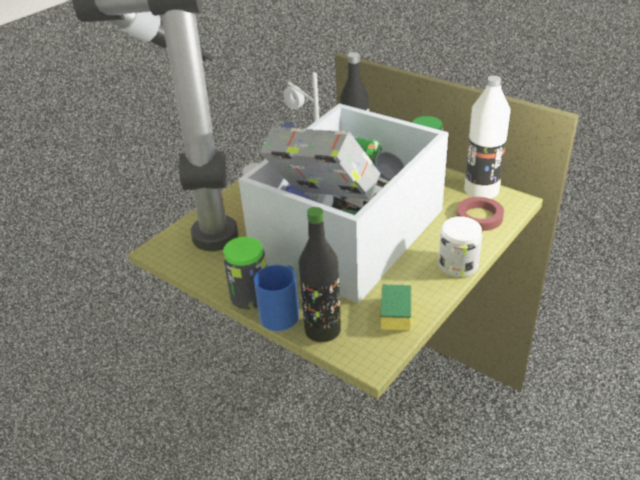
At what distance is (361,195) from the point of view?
4.751 feet

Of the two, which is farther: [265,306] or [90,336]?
[90,336]

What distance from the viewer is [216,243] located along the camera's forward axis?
1.622 meters

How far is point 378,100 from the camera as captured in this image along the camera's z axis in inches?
80.70

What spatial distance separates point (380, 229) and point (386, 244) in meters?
0.065

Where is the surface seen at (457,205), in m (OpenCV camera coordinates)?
(0.349, -0.088, 1.739)

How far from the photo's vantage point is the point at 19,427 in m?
2.319

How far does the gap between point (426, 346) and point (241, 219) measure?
107.5cm

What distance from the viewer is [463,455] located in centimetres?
215.0

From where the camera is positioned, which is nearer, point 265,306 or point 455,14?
point 265,306

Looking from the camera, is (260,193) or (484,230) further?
(484,230)

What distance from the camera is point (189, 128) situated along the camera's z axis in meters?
1.471

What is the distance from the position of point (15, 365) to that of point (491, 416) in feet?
5.656

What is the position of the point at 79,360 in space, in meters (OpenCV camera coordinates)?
(-0.894, 0.448, 2.547)

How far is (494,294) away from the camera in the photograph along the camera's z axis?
2.171 meters

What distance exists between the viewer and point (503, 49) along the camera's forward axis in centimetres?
456.9

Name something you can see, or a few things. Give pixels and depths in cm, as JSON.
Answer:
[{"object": "jar", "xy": [243, 270], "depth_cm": 140.0}]

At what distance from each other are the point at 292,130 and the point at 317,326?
0.415 meters
